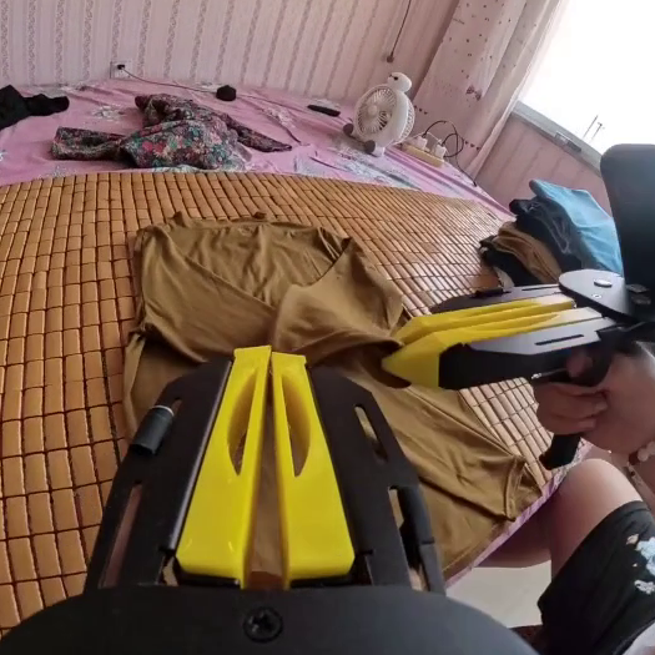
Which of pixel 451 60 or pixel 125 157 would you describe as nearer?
pixel 125 157

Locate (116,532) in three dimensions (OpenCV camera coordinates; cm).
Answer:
(-4.3, 4.2, 5.6)

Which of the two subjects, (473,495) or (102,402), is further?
(473,495)

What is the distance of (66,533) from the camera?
8.54 inches

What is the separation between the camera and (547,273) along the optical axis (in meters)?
0.73

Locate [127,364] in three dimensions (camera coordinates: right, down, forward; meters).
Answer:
(-0.217, 0.039, 0.342)

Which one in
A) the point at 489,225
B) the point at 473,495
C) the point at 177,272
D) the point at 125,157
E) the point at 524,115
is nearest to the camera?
the point at 473,495

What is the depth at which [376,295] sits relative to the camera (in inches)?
23.36

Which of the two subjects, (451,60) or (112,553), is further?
(451,60)

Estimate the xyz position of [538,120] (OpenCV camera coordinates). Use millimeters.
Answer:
(1227, -1167, 1629)

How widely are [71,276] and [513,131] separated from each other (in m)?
2.16

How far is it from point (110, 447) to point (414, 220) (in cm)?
85.8

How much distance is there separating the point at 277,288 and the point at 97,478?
35.9cm

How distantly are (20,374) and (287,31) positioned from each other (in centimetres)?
196.9

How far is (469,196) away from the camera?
1.29 m

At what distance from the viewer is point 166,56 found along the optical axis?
127.9 cm

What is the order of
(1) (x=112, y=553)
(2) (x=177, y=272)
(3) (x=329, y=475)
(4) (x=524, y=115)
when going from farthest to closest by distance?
(4) (x=524, y=115) > (2) (x=177, y=272) > (3) (x=329, y=475) > (1) (x=112, y=553)

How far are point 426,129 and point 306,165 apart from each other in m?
1.48

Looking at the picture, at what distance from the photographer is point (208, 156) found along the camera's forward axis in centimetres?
74.9

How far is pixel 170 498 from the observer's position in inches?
2.53

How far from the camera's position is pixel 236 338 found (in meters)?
0.43

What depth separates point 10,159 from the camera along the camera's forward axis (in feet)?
1.86

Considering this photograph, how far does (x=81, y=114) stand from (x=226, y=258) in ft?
2.97
